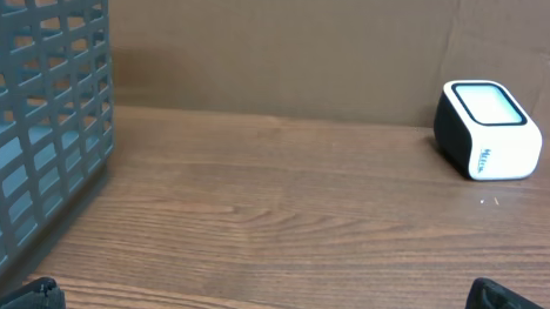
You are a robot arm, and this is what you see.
Question: So how far away from us is pixel column 151, row 76 in this picture?
Answer: 0.641 metres from the camera.

Question: Using depth, how far is pixel column 430, row 76 from pixel column 189, row 217?
Answer: Approximately 0.416 metres.

Question: From where this photo was taken, how far away is pixel column 93, row 64?
Answer: It's about 0.348 metres away.

Question: How far from the camera would you say pixel column 207, row 302 is?
Answer: It's about 0.291 metres away.

Question: How far away does pixel column 430, row 76 sit from the point where this was shot?
Answer: Maybe 0.580 metres.

